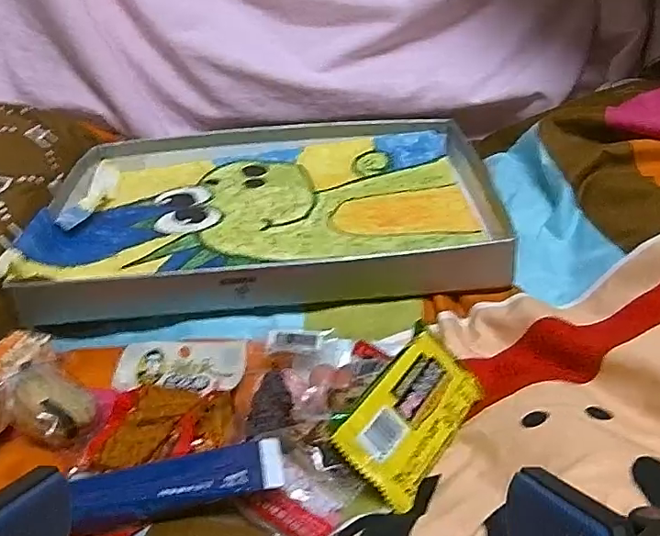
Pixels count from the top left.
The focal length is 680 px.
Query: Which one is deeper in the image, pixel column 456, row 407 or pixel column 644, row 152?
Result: pixel column 644, row 152
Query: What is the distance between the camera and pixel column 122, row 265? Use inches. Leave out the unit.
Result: 19.9
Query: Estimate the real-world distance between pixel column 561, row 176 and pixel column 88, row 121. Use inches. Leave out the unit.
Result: 19.0
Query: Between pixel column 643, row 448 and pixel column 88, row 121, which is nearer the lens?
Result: pixel column 643, row 448
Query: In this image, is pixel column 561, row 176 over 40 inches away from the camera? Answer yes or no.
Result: No.
